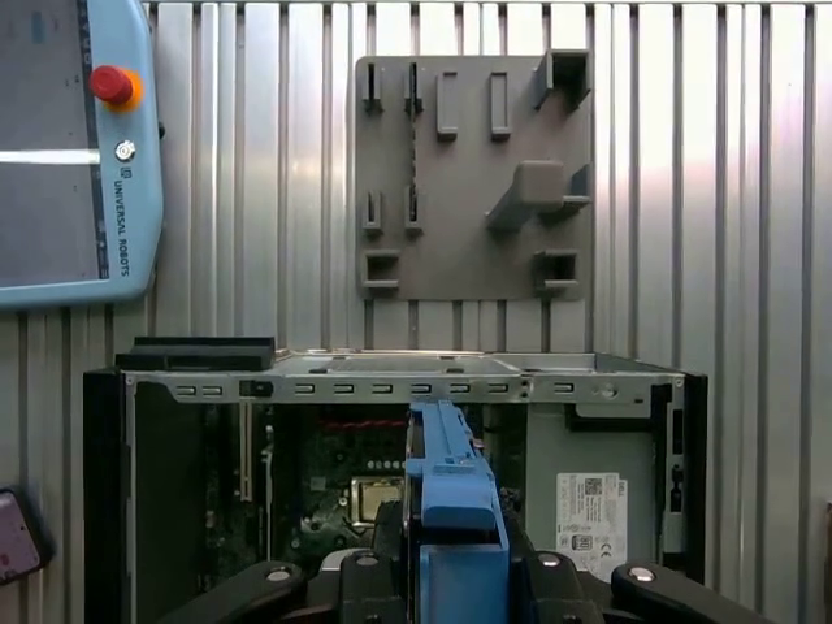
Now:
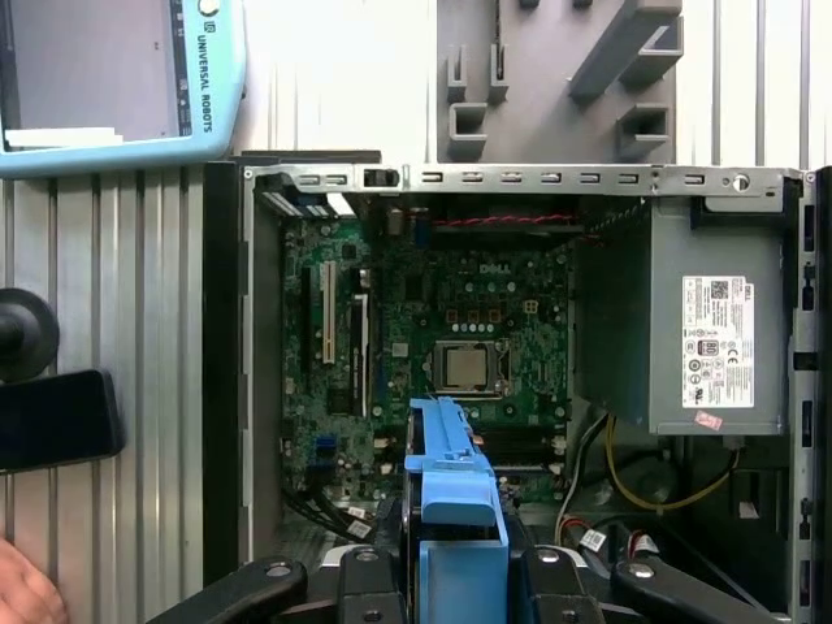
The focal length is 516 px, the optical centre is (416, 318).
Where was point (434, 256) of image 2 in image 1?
hidden
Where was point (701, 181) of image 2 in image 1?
[570, 389]
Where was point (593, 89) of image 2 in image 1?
[509, 225]
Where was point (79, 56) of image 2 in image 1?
[0, 197]
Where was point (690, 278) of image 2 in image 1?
[565, 476]
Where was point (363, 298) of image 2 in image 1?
[268, 455]
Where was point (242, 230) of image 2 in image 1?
[124, 434]
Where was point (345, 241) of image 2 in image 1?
hidden
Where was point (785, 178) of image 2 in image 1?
[653, 386]
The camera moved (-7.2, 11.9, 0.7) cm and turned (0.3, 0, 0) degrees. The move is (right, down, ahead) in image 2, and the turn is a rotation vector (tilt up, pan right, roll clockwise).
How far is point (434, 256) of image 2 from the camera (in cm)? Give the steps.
Match in image 1: hidden, so can't triangulate
Depth by eye ≈ 44.2 cm
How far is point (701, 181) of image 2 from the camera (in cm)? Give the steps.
Match in image 1: (570, 389)
Lens distortion: small
Without the rotation = (570, 389) rotated by (-0.3, 0, 0) degrees = (570, 392)
Disparity in y = 392 - 181 = 211 px
Pixels from centre = 392 - 318 = 74 px
Depth = (focal length × move down - pixels from centre × move ahead) / disparity = (516 × 11.9 - 74 × 0.7) / 211 = (6140.4 - 51.8) / 211 = 6088.6 / 211 = 28.9 cm
